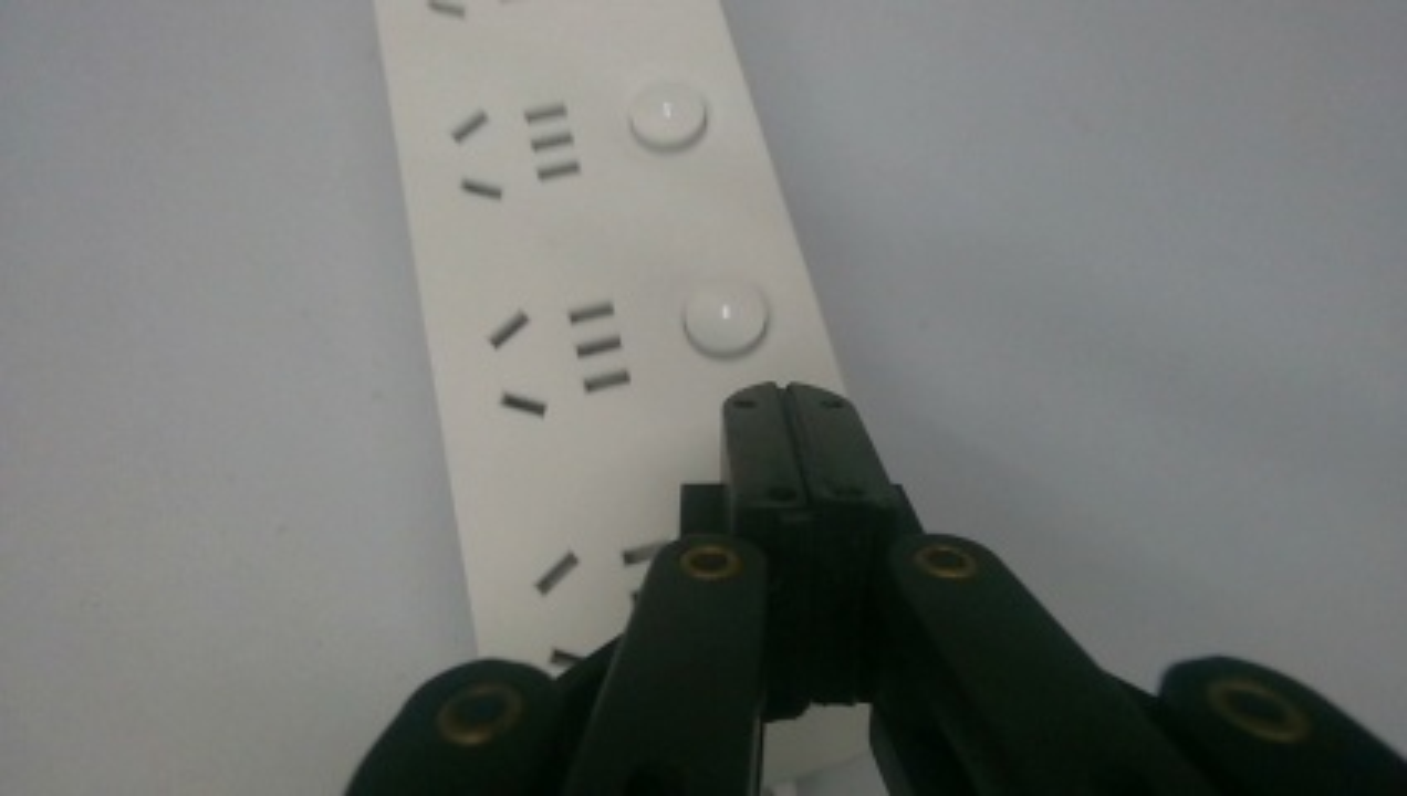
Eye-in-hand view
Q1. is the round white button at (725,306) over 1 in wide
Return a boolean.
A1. False

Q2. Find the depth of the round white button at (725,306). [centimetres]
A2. Roughly 12.1 cm from the viewpoint.

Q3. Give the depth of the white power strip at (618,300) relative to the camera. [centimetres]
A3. Roughly 12.3 cm.

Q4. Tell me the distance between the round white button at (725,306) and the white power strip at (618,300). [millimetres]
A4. They're about 18 mm apart.

